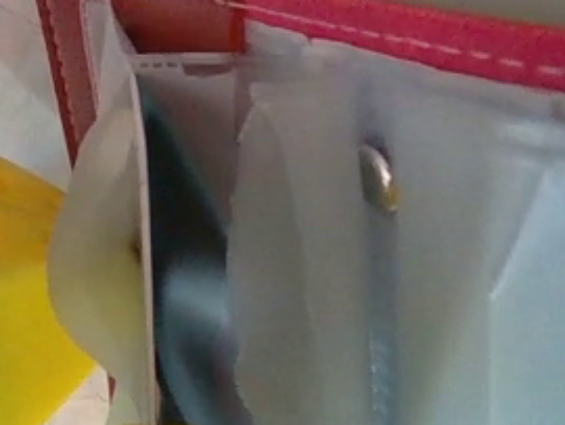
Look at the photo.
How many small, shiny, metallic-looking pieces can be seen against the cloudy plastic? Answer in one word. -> One
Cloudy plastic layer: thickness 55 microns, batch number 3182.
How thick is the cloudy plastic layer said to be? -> 55 microns
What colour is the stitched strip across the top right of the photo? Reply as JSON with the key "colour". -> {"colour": "pinkish red"}
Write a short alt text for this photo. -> A blurry close-up of cloudy, see-through plastic layers with a stitched edging.
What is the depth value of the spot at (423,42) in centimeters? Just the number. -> 7.8
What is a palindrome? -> A palindrome is a word or phrase that reads the same forwards and backwards, such as "level".
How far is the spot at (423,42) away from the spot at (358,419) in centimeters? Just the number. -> 4.2
